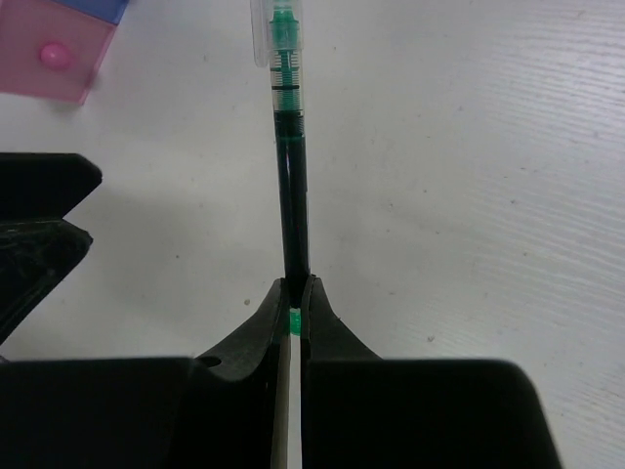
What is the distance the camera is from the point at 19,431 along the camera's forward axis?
30 mm

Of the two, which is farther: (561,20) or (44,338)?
(44,338)

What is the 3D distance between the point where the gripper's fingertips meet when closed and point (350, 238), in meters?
0.097

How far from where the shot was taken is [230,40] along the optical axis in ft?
0.839

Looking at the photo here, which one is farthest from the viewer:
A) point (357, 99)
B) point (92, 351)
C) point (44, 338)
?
point (44, 338)

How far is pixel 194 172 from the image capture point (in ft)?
0.933

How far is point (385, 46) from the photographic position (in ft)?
0.706

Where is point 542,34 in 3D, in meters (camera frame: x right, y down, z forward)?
(0.110, -0.098, 0.184)

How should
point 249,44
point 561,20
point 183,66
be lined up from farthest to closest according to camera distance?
point 183,66, point 249,44, point 561,20

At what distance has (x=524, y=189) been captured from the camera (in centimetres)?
19.7

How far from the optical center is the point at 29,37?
0.263 meters

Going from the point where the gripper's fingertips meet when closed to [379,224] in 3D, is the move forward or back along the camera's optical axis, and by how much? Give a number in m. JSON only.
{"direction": "forward", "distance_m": 0.082}

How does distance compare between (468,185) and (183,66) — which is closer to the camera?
(468,185)

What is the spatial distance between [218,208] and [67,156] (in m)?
0.133

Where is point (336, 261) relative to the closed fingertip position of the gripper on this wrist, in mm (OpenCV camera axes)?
(19, -4, 98)

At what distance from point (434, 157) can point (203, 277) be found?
0.187 m

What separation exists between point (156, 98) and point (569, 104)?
268 millimetres

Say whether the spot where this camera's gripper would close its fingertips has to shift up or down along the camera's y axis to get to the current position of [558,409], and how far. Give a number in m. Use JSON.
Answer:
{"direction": "down", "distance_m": 0.073}

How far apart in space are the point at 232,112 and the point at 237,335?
0.678 ft

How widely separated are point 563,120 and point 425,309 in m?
0.121

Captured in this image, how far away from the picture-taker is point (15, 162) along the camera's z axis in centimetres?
14.3

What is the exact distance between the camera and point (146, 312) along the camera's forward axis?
0.328m

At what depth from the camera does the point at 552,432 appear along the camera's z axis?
207 mm

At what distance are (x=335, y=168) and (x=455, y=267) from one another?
9.2 centimetres

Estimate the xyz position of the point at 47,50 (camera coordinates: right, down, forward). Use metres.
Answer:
(-0.192, -0.134, 0.274)

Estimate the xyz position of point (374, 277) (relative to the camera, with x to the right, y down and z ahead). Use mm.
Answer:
(37, 24, 238)

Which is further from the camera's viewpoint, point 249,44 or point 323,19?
point 249,44
